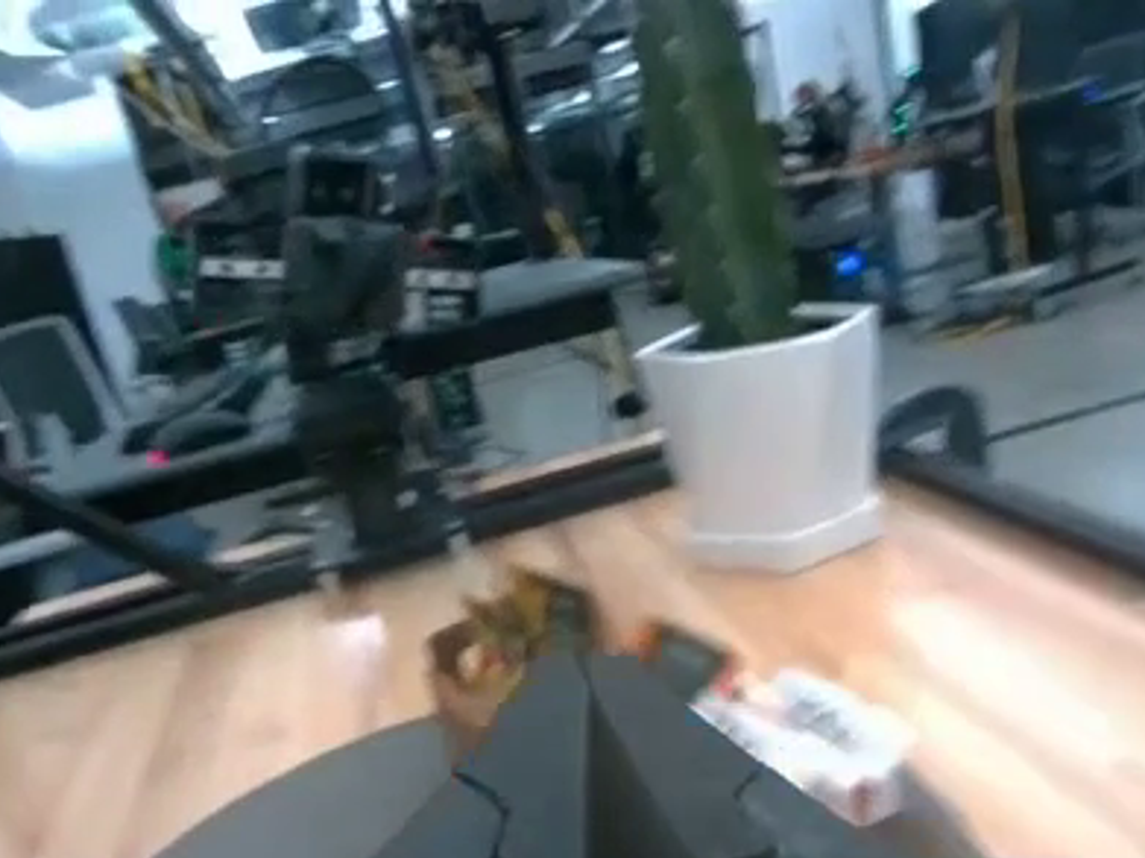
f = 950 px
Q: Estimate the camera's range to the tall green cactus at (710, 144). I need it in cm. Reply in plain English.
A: Seen from the camera, the tall green cactus at (710, 144) lies at a depth of 53.4cm.
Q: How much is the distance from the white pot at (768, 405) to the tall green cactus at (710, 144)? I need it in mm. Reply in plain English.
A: The distance from the white pot at (768, 405) to the tall green cactus at (710, 144) is 151mm.
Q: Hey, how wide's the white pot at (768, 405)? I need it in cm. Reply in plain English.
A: The white pot at (768, 405) has a width of 12.2cm.
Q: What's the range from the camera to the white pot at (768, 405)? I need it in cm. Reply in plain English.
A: The distance from the camera to the white pot at (768, 405) is 54.7cm.
